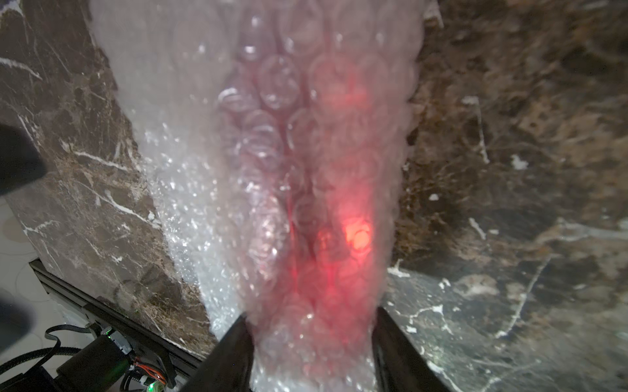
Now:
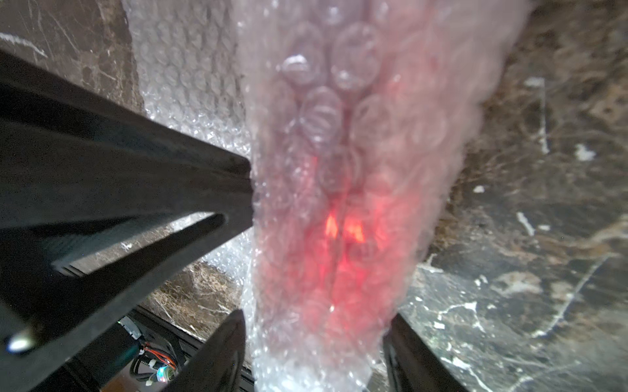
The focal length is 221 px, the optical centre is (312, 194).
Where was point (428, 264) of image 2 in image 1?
[395, 269]
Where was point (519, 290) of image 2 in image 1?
[479, 292]
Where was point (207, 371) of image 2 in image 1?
on the gripper
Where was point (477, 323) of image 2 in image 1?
[445, 326]
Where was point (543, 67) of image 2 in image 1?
[475, 86]
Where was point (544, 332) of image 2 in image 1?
[505, 333]
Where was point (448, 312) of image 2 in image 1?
[418, 315]
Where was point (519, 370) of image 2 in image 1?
[488, 372]
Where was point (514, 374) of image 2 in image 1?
[484, 375]
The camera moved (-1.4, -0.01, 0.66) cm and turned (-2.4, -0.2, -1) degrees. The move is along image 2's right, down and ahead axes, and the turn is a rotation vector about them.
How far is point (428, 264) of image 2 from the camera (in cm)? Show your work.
In image 1: (395, 269)
Lens distortion: small
Without the rotation = (395, 269) rotated by (2.4, 0.2, 1) degrees = (394, 260)
Shift in x = 394 - 428 = -34 px
Pixels from centre = 394 - 312 = 82 px
Depth = (focal length * move right - pixels from centre * move ahead) / shift = (221 * (-1.4) - 82 * 0.66) / (-34) = (-309.4 - 54.12) / (-34) = -363.52 / (-34) = 10.7 cm
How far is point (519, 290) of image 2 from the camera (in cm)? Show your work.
In image 1: (479, 292)
Lens distortion: small, but non-square pixels can throw off triangulation
Depth by eye ~ 9.6 cm
